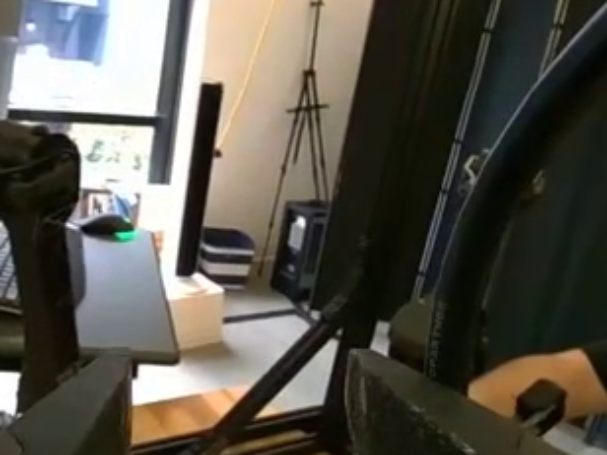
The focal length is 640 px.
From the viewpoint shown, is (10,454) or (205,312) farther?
(205,312)

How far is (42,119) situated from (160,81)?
741mm

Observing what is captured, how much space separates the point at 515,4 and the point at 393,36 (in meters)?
0.556

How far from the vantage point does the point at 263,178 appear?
4.009 m

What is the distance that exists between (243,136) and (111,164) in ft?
2.640

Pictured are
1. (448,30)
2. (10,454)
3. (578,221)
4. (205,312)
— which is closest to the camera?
(10,454)

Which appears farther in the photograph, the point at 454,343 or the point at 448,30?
the point at 448,30

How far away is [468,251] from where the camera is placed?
0.316ft

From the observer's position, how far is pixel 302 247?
364.0 centimetres

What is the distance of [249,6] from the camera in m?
3.650

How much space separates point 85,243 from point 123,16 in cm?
259.5

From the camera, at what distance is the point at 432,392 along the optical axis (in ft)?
0.296

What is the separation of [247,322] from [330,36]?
1.853 metres

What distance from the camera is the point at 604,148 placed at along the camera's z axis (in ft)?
7.733

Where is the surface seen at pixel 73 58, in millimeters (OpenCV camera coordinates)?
(-1257, -934, 3370)

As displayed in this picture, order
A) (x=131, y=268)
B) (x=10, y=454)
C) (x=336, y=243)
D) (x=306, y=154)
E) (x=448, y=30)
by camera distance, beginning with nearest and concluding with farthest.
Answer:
(x=10, y=454)
(x=448, y=30)
(x=131, y=268)
(x=336, y=243)
(x=306, y=154)

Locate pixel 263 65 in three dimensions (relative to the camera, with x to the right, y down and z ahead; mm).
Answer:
(-255, -942, 3805)

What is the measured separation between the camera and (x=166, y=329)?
37.97 inches

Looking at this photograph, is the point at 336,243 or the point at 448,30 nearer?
the point at 448,30

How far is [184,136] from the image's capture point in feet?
9.258

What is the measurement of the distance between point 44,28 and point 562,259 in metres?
2.663

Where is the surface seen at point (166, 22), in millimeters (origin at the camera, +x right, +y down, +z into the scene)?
(-797, -1180, 3649)

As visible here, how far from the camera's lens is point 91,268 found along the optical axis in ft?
3.740
